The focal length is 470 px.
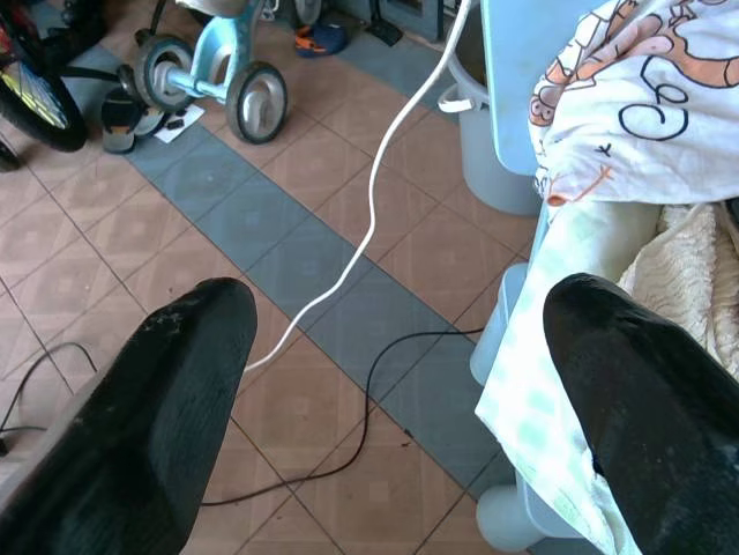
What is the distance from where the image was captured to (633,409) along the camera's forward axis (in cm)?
7.0

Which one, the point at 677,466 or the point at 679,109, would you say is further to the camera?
the point at 679,109

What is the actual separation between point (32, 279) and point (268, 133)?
605 mm

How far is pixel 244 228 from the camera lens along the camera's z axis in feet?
3.229

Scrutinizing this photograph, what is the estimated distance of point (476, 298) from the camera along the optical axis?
0.857m

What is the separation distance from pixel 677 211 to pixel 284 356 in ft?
2.430

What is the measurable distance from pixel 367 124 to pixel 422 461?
718 mm

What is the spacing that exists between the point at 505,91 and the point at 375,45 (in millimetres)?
945

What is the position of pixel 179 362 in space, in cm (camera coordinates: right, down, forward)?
(-2.7, 1.2, 6.5)

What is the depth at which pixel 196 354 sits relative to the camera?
0.230 ft

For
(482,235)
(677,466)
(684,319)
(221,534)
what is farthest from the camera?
(482,235)

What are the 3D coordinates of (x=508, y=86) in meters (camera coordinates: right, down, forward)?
(0.095, -0.134, 0.329)

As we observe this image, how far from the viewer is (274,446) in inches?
31.19

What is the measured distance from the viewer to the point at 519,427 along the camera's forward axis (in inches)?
8.79

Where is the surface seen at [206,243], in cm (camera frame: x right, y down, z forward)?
(-35.7, -6.8, 98.3)

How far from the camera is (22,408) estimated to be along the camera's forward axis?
34.84 inches

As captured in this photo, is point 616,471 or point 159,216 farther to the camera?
point 159,216

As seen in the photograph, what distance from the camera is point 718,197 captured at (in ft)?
0.647

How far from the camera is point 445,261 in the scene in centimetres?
89.3

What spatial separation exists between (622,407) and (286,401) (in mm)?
800

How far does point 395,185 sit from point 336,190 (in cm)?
12.6

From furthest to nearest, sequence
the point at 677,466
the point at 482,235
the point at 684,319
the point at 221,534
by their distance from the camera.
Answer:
1. the point at 482,235
2. the point at 221,534
3. the point at 684,319
4. the point at 677,466

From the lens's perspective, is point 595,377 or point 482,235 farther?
point 482,235
